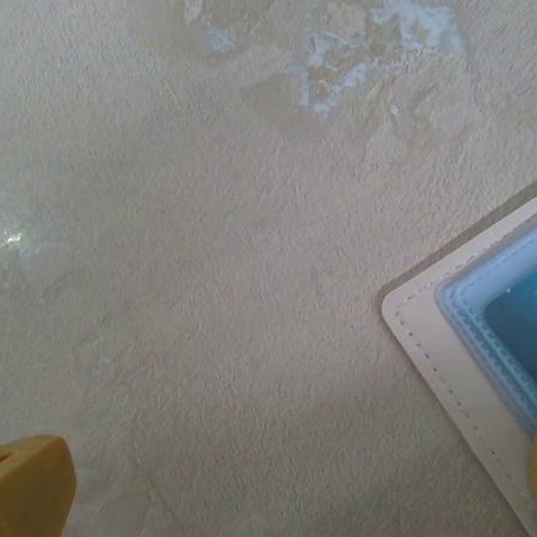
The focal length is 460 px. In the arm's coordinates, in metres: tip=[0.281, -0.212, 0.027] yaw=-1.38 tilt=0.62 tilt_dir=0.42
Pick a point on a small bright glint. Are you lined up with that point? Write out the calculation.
Small bright glint: pixel (14, 237)
Spot straight below the gripper: (305, 438)
Gap right in the picture ~ -0.080 m
Gap up in the picture ~ 0.050 m
Picture right, in the arm's axes = (cos(yaw), sin(yaw)) = (cos(-1.38), sin(-1.38)) = (0.190, -0.982)
Picture up, in the arm's axes = (-sin(yaw), cos(yaw)) = (0.982, 0.190)
Move = gap right * picture right + gap up * picture up = -0.080 * (0.190, -0.982) + 0.050 * (0.982, 0.190) = (0.034, 0.088) m
Goal = tip + move = (0.281, -0.212) + (0.034, 0.088) = (0.315, -0.124) m
Length of the move = sqrt(0.034**2 + 0.088**2) = 0.094 m
Lined up (within 0.02 m)? 0.094 >= 0.02, so no
